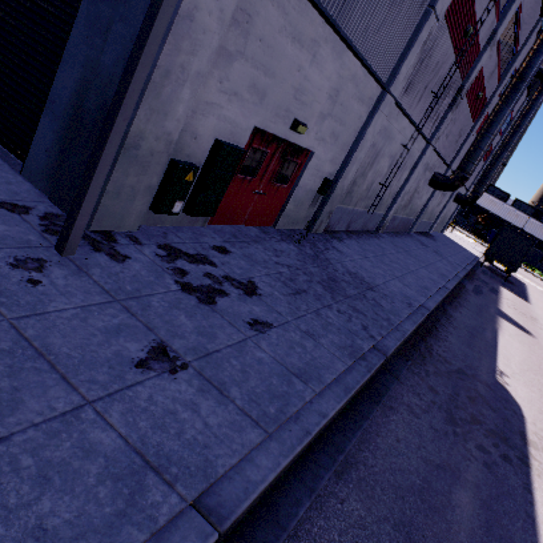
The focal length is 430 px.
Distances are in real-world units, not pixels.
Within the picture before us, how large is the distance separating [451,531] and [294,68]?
8.24m

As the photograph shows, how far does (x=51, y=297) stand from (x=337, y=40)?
25.3ft

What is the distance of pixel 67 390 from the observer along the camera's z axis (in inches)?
159

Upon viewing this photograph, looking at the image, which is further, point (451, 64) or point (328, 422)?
point (451, 64)

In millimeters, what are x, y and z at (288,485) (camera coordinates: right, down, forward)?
(199, 2136, 4390)

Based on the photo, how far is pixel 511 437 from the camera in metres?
7.78

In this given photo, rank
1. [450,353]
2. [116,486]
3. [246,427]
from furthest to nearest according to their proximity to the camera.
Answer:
1. [450,353]
2. [246,427]
3. [116,486]

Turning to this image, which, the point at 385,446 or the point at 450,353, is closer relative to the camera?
the point at 385,446

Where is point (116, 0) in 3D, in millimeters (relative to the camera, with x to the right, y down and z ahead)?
(-2213, -3970, 6457)

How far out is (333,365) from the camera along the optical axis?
21.5ft

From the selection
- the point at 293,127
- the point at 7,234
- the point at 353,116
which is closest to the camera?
the point at 7,234

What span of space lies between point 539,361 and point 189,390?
563 inches

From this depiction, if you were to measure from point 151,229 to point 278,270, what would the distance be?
2.68 meters

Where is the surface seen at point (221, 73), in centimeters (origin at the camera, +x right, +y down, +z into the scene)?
(-79, -332, 720)

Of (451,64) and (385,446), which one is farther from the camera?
(451,64)

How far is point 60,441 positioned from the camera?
3.59m

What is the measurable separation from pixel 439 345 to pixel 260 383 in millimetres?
6979

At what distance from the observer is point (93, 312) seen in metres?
5.18

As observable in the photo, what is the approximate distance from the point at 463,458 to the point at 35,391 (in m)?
5.83

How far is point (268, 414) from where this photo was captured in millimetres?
4891

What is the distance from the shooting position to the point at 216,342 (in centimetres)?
571

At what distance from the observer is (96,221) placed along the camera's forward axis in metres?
6.85

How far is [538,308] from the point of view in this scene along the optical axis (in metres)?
27.9
